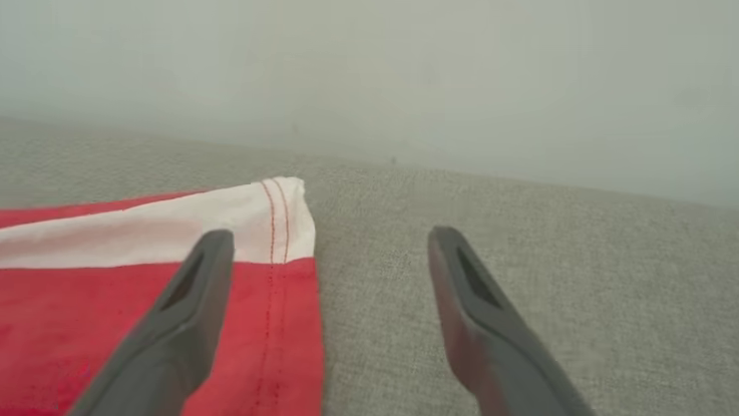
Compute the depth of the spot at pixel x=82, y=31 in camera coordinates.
0.477 m

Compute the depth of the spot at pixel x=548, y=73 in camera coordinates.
0.382 m

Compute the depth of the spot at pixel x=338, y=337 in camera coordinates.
0.167 m

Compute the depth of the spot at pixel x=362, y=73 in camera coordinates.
0.423 m

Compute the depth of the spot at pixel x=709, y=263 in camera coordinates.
0.200 m

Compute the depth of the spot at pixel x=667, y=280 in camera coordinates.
0.190 m

